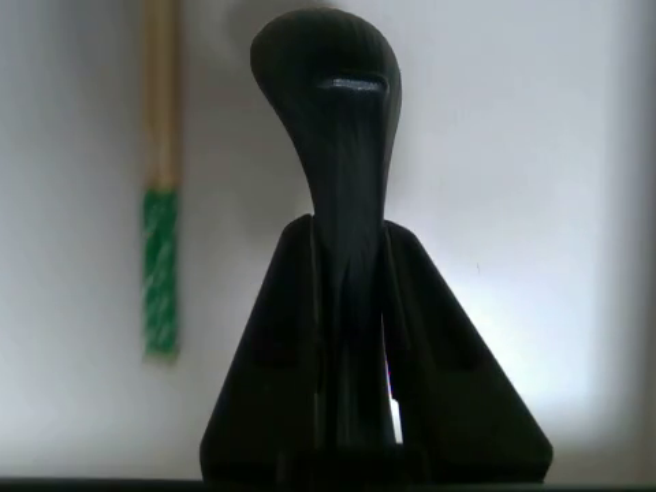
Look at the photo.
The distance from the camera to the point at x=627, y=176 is 8.3 in.
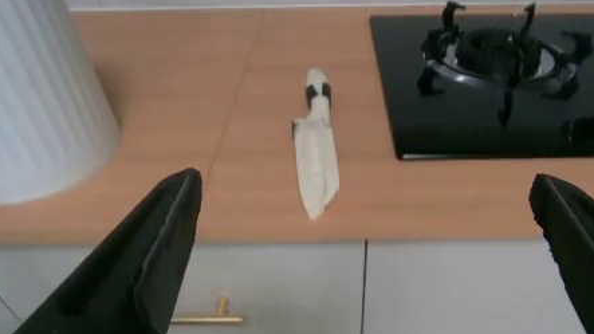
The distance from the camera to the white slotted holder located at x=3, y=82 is 14.8 in.
